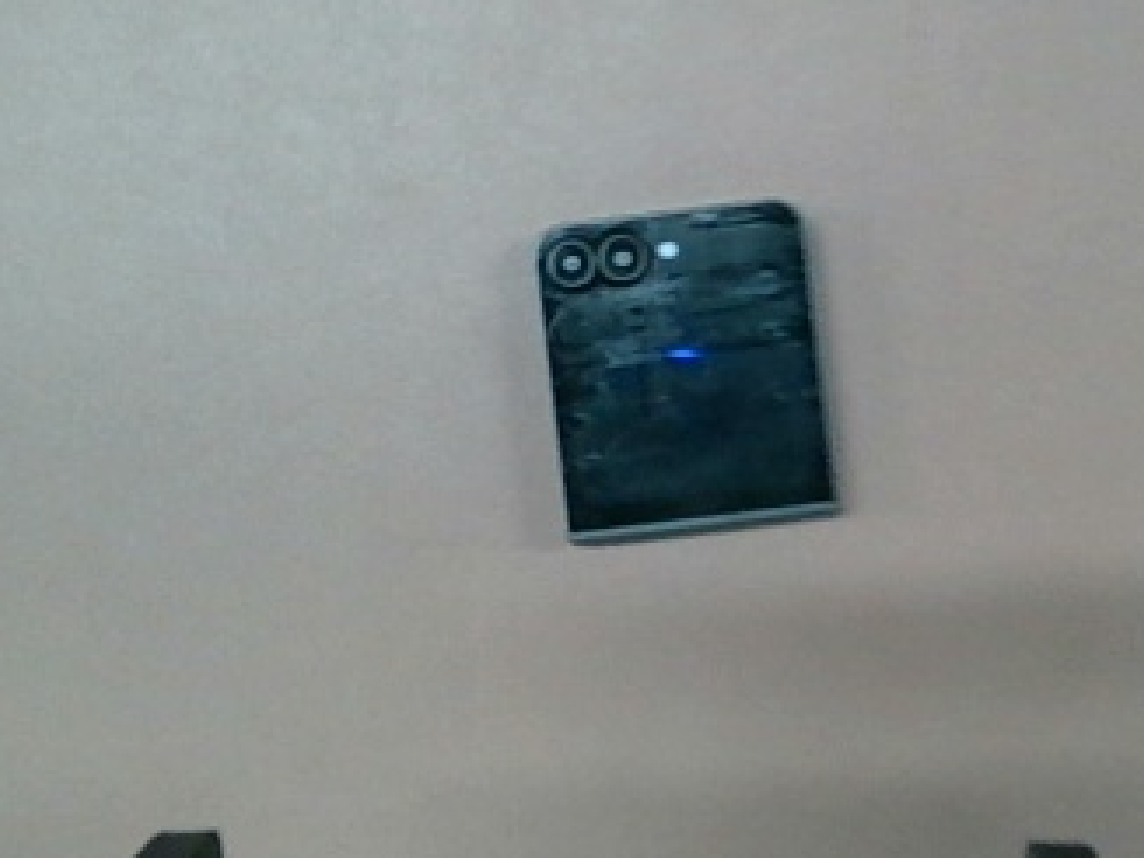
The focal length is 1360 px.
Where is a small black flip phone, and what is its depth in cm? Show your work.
Pixel: (687, 372)
Edges: (666, 216), (705, 529)
Span in pixels = √((705 - 666)² + (529 - 216)²) = 315 px
True span ≈ 8.3 cm
Depth = focal length · true span / span in pixels = 1360 · 8.3 / 315 = 35.8 cm
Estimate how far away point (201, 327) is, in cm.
36.1
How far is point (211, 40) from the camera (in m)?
0.357
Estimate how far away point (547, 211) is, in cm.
36.1
